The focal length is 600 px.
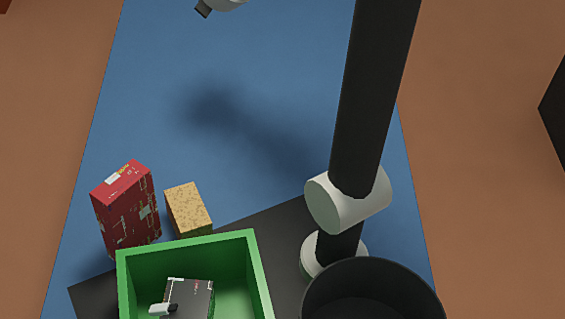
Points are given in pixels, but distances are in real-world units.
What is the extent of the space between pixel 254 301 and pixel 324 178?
0.225 metres

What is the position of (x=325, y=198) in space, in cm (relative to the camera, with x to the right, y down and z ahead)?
(5.8, 5.2, 80.8)

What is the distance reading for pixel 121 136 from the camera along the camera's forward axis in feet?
3.830

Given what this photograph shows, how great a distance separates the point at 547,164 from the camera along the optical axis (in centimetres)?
204.6

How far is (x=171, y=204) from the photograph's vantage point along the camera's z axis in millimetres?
986

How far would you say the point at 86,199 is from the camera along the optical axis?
106.2 centimetres

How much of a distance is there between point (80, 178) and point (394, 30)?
706mm

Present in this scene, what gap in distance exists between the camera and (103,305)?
925 mm

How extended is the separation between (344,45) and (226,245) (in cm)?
67.5

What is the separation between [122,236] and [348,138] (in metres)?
0.401

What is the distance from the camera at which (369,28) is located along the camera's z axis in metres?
0.607

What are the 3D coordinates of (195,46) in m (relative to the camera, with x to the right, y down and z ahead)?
(-0.196, -0.256, 1.362)

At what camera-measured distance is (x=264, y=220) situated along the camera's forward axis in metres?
1.047

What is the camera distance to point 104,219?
0.885 m

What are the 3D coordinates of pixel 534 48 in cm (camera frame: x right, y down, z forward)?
(102.2, -45.3, 247.1)

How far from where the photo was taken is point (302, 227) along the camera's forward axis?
1.041 m
